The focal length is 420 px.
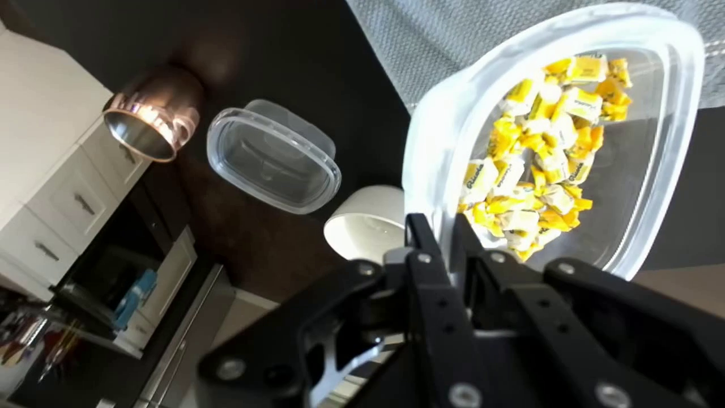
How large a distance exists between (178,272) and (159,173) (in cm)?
100.6

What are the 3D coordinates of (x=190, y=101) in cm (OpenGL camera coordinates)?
(-21.4, 12.8, -51.1)

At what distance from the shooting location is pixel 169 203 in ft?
7.888

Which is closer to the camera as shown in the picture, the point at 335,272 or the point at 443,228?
the point at 335,272

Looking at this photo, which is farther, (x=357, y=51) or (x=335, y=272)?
(x=357, y=51)

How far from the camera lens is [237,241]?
2.933 metres

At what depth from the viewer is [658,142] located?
0.195m

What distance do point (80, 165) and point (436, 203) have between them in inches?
71.19

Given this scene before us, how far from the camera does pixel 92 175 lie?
5.471 ft

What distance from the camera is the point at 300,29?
1.373ft

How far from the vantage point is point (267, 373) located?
0.085 meters

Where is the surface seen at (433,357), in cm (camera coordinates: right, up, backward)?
(1.3, -2.8, -7.8)

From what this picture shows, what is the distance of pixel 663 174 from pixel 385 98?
0.305m

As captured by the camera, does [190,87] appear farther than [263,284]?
No

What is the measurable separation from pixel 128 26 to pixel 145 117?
11.6 centimetres

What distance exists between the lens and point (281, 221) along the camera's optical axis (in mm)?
2487

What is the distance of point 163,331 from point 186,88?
2810mm

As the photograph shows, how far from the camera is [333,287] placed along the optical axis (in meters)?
0.112

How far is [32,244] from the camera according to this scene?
4.783 ft

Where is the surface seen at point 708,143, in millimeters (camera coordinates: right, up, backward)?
(327, 59, -395)

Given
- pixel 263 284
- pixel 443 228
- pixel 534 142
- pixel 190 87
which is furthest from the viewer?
pixel 263 284

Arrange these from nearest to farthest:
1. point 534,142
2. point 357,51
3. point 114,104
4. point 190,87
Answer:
point 534,142 < point 357,51 < point 114,104 < point 190,87

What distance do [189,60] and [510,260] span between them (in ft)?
1.625
